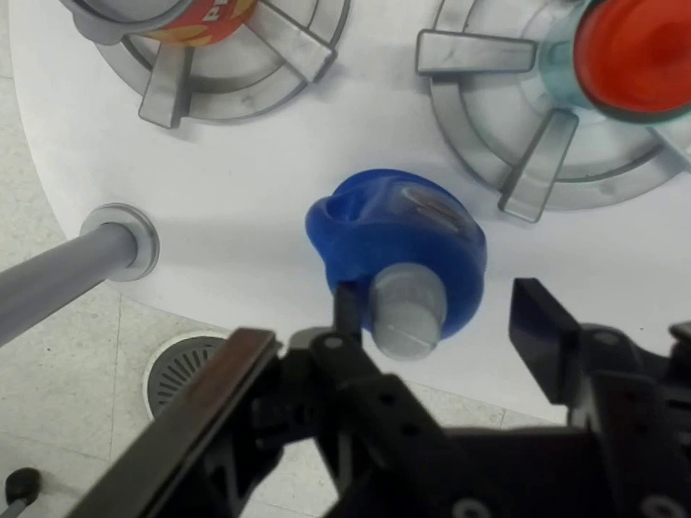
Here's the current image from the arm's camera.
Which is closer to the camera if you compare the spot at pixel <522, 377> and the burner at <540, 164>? burner at <540, 164>
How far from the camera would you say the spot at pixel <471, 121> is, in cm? 25.9
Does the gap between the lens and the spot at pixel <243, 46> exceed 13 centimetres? Yes.
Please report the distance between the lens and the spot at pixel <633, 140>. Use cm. 25.2
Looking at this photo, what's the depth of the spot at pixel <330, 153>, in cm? 28.0
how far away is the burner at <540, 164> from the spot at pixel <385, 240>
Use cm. 11.9
